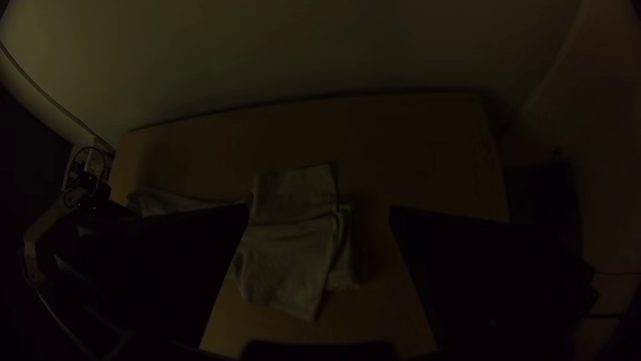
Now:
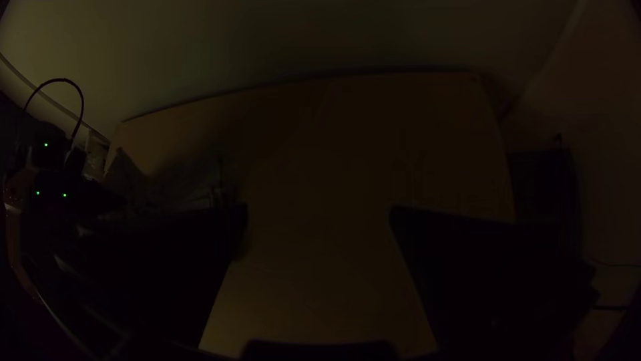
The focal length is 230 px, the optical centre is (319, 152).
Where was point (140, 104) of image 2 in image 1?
[147, 116]
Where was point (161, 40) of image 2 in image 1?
[171, 55]
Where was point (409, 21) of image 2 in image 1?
[411, 44]
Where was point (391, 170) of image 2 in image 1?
[392, 189]
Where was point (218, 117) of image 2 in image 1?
[226, 133]
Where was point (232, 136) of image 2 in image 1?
[239, 152]
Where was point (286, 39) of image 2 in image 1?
[293, 60]
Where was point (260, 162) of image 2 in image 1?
[266, 178]
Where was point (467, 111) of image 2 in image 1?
[466, 131]
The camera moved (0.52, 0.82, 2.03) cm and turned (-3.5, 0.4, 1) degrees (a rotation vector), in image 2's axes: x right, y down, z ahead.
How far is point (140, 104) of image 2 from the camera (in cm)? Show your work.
Match in image 1: (147, 116)
Lens distortion: too large to triangulate
Estimated depth ~ 58.5 cm
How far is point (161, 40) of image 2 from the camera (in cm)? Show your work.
Match in image 1: (171, 55)
Lens distortion: too large to triangulate
Estimated depth ~ 36.9 cm
